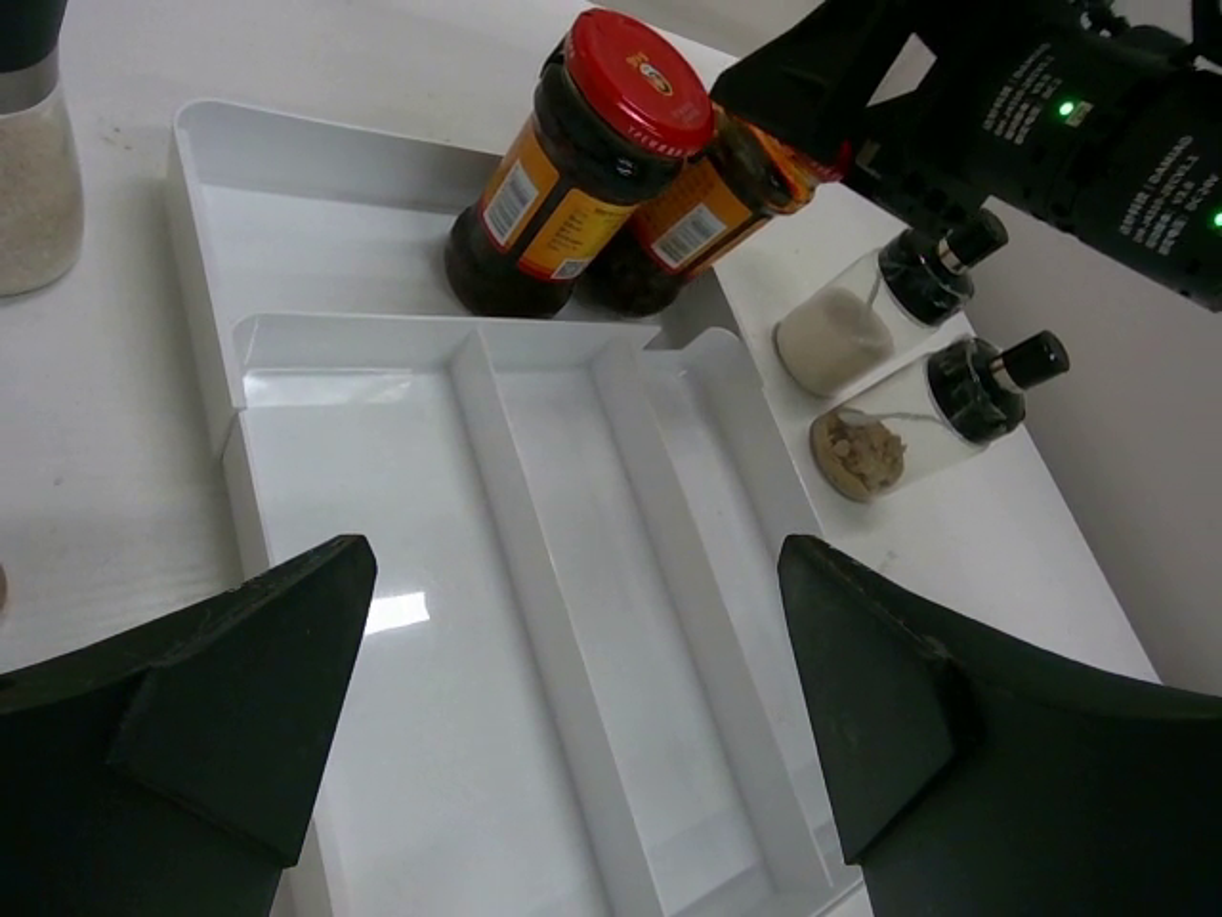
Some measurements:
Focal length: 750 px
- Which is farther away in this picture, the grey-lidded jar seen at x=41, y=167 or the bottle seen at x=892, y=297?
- It's the bottle.
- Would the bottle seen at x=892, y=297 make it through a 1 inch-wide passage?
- No
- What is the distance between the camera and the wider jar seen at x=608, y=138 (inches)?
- Roughly 10.7 inches from the viewpoint.
